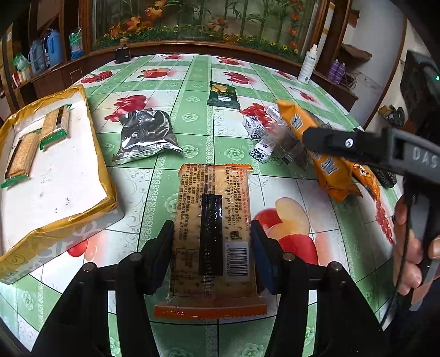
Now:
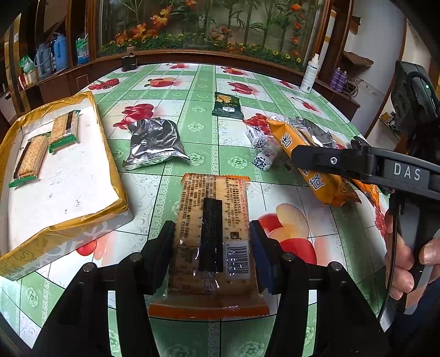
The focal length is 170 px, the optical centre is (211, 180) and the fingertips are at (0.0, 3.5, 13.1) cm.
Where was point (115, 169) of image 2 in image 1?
[104, 164]
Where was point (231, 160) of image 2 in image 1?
[227, 151]
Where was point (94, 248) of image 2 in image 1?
[85, 249]
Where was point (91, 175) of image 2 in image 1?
[81, 171]
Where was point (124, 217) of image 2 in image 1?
[114, 215]
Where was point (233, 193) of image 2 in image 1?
[233, 186]
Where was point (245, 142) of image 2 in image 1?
[242, 132]
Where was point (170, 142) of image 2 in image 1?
[162, 133]
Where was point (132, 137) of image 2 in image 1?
[122, 130]
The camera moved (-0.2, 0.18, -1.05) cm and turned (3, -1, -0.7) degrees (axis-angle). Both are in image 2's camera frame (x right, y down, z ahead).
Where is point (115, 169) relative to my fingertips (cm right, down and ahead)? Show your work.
Same point in image 1: (104, 164)
Lens distortion: too large to triangulate
Depth by eye ≈ 13.2 cm
Right of the camera ≈ -8.4 cm
Down from the camera ≈ -0.9 cm
From the fingertips = (right, down, depth) - fingertips = (-8.4, -0.9, 13.2) - (0.0, 3.5, 13.1) = (-8.4, -4.4, 0.1) cm
Between the fingers? no
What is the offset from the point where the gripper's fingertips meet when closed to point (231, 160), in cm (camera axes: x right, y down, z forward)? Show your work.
Same point in image 1: (227, 151)
Lens distortion: small
Corrected for the turn = (227, 151) rotated by (-3, 1, 0.7) degrees = (230, 160)
Parallax in x = 230 - 231 = -1 px, too small to triangulate
Depth by eye ≈ 20.1 cm
Right of the camera = (x - centre x) · depth / focal length = (231 - 211) · 20.1 / 170 = 2.4 cm
Down from the camera = (y - centre y) · depth / focal length = (160 - 180) · 20.1 / 170 = -2.4 cm
From the fingertips = (right, down, depth) - fingertips = (2.4, -2.4, 20.1) - (0.0, 3.5, 13.1) = (2.4, -5.9, 7.0) cm
Between the fingers? no
